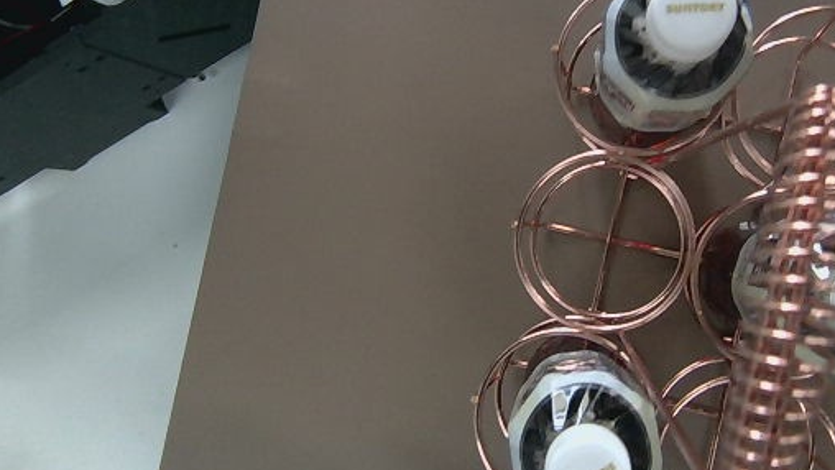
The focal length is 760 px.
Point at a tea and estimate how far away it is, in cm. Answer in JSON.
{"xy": [636, 69], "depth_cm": 30.2}
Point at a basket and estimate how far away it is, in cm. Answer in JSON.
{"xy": [610, 252], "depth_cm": 48.2}
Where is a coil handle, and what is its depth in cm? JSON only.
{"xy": [791, 278], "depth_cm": 22.7}
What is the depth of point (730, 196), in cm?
47.3
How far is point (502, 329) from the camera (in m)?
0.490
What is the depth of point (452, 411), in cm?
49.2
